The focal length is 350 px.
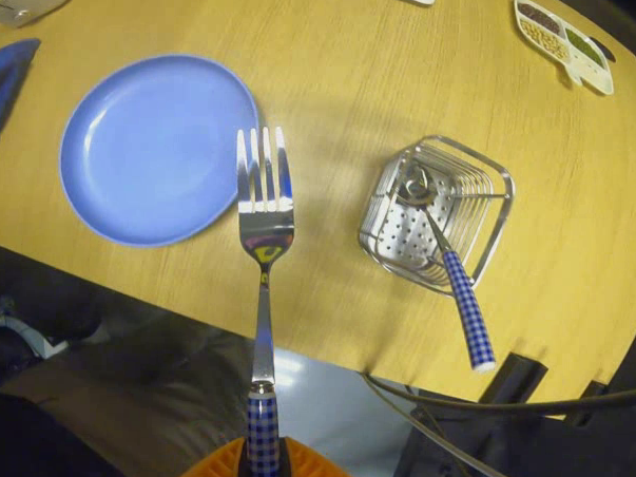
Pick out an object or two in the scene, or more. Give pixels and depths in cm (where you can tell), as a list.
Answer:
- fork [265, 231]
- wire cutlery holder [440, 211]
- spoon [448, 268]
- blue plate [153, 152]: 29.3 cm
- divided snack tray [564, 43]

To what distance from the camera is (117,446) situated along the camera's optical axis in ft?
0.73

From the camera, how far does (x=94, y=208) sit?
0.28 meters

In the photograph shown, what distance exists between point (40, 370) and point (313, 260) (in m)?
0.39

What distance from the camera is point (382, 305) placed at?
31.1 centimetres

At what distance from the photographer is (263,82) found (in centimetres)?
29.5

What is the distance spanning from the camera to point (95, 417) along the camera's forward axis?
252 millimetres

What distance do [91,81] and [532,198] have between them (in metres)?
0.47

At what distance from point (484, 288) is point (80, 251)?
41.0 centimetres

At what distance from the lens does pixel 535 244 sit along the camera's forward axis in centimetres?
29.7

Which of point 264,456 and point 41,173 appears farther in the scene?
point 41,173

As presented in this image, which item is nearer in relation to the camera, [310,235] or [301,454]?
[301,454]

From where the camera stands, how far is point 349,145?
0.30 metres

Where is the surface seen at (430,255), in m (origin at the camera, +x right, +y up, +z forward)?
(0.098, -0.014, 0.291)

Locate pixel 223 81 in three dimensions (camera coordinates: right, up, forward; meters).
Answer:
(-0.077, 0.168, 0.277)

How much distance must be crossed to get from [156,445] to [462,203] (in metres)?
0.39

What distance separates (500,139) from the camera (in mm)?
297

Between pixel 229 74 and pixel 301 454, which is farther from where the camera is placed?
pixel 229 74
